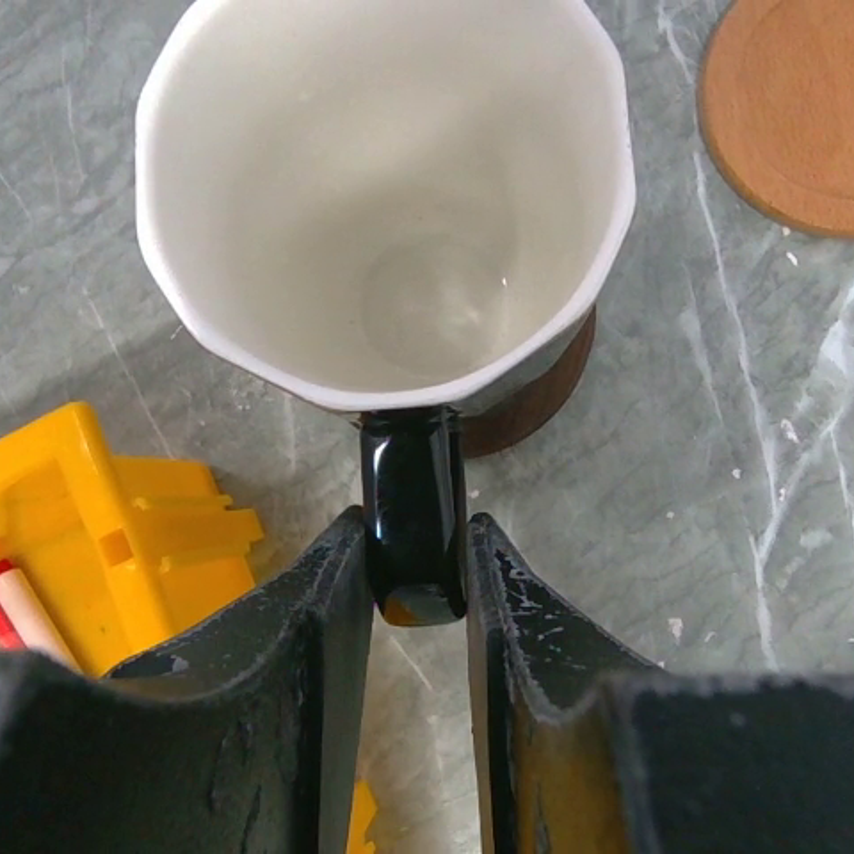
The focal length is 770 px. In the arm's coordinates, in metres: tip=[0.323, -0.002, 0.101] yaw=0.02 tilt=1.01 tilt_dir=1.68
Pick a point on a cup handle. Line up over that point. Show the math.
Cup handle: pixel (408, 436)
Spot straight below the gripper: (420, 522)
Error right in the image ≈ -0.001 m
Error up in the image ≈ 0.015 m
Image right, in the arm's axes = (cos(yaw), sin(yaw)) = (cos(0.02), sin(0.02)) = (1.000, 0.020)
Image up, in the arm's axes = (-sin(yaw), cos(yaw)) = (-0.020, 1.000)
Move = error right * image right + error up * image up = -0.001 * (1.000, 0.020) + 0.015 * (-0.020, 1.000) = (-0.001, 0.015) m
New position = tip + move = (0.323, -0.002) + (-0.001, 0.015) = (0.322, 0.013) m
Distance to move = sqrt((-0.001)^2 + 0.015^2) = 0.015 m
Lined up before the move (within 0.02 m)? 0.015 < 0.02, so yes
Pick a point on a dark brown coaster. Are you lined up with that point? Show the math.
Dark brown coaster: pixel (483, 436)
Spot straight below the gripper: (420, 522)
Error right in the image ≈ 0.004 m
Error up in the image ≈ 0.025 m
Image right, in the arm's axes = (cos(yaw), sin(yaw)) = (cos(0.02), sin(0.02)) = (1.000, 0.020)
Image up, in the arm's axes = (-sin(yaw), cos(yaw)) = (-0.020, 1.000)
Move = error right * image right + error up * image up = 0.004 * (1.000, 0.020) + 0.025 * (-0.020, 1.000) = (0.004, 0.025) m
New position = tip + move = (0.323, -0.002) + (0.004, 0.025) = (0.327, 0.023) m
Distance to move = sqrt(0.004^2 + 0.025^2) = 0.025 m
Lined up (within 0.02 m)? 0.025 >= 0.02, so no
